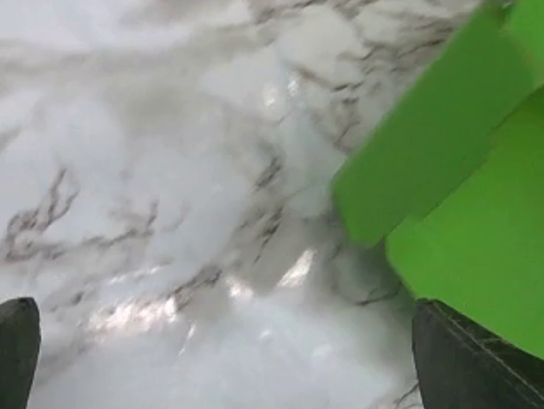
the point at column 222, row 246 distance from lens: 0.233 m
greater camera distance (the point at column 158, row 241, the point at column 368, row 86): the point at column 368, row 86
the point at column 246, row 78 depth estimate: 0.264 m
